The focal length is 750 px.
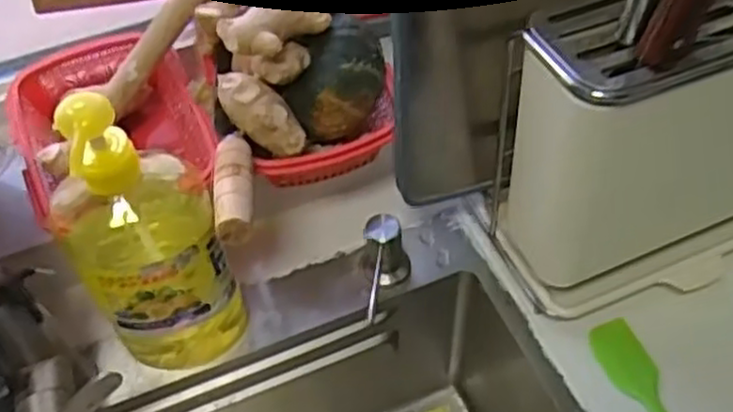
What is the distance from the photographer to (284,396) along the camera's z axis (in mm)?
738

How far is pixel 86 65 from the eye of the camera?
70.0cm

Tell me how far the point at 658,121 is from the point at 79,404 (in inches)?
19.89

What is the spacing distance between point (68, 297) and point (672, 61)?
50.7 cm

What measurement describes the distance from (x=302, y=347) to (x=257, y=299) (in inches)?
6.25

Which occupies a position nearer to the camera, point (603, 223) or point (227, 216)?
point (227, 216)

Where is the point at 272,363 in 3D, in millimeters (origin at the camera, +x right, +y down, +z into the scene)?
(-83, 139, 658)

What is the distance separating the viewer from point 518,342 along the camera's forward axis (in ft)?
2.056

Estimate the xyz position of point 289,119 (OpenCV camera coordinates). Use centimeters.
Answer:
(-6.1, -6.9, 59.6)

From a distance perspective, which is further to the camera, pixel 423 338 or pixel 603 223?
pixel 423 338

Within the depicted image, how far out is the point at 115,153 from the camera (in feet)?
1.507

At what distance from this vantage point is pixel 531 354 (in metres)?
0.621

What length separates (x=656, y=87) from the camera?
18.17 inches

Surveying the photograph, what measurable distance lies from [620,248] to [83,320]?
463 mm

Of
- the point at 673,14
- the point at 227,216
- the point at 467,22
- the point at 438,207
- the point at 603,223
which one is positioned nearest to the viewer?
the point at 673,14

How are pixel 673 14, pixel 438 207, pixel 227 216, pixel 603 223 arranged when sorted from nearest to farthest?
pixel 673 14
pixel 227 216
pixel 603 223
pixel 438 207

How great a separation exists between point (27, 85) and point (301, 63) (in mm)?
258

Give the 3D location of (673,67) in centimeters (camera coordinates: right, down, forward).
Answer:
(18.7, -8.5, 45.6)

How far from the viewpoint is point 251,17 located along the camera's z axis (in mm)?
581

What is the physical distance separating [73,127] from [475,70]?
12.12 inches

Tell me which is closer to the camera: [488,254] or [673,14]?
[673,14]

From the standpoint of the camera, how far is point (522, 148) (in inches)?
22.26

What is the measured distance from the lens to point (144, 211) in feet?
1.784
